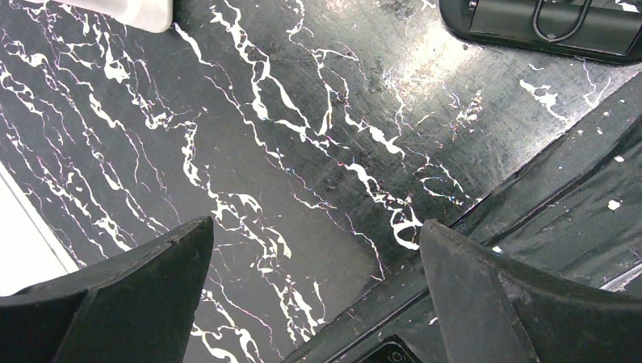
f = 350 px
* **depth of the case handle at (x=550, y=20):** 207 mm
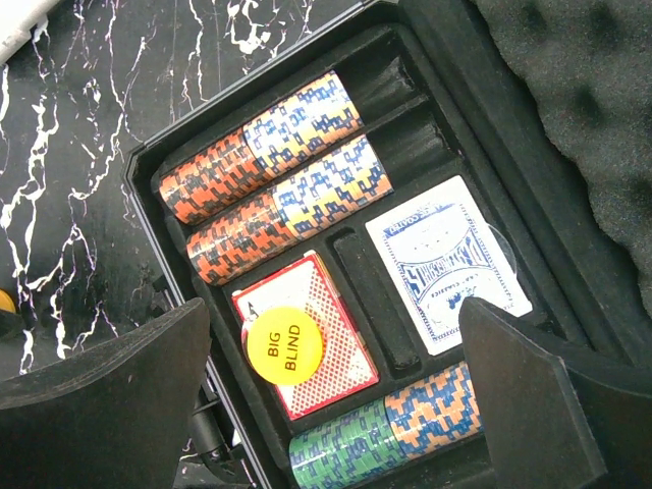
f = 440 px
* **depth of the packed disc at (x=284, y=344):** 273 mm
